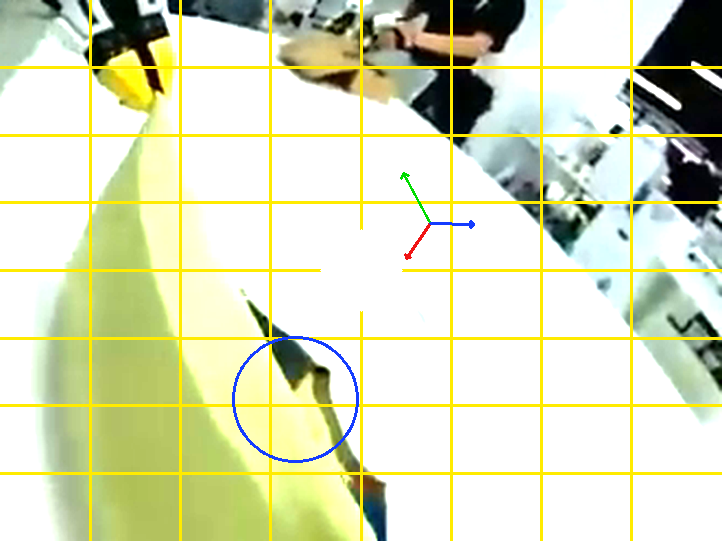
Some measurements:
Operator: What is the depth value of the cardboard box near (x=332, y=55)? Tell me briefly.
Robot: From where the picture was taken, the cardboard box near (x=332, y=55) is about 1.316 meters away.
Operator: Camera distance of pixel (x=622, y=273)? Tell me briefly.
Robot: The z-distance from the camera to pixel (x=622, y=273) is 2.088 meters.
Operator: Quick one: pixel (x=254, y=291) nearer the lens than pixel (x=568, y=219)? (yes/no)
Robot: Yes
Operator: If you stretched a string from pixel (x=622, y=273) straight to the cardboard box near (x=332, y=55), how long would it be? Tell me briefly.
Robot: The estimated distance from the cardboard box near (x=332, y=55) to pixel (x=622, y=273) is 1.719 meters.
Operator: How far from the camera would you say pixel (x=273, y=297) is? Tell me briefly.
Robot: Along the camera's viewing axis, pixel (x=273, y=297) is 0.459 meters out.
